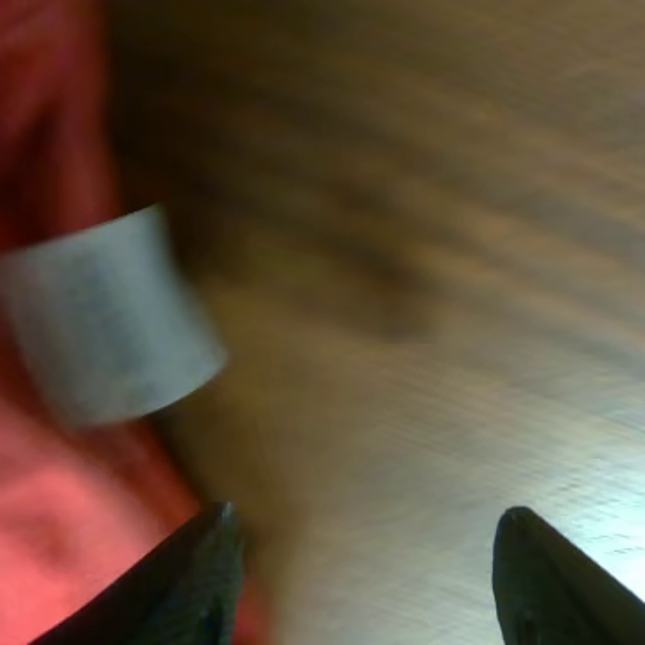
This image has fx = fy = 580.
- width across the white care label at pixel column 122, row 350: 3.6 cm
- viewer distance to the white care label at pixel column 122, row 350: 12.7 cm
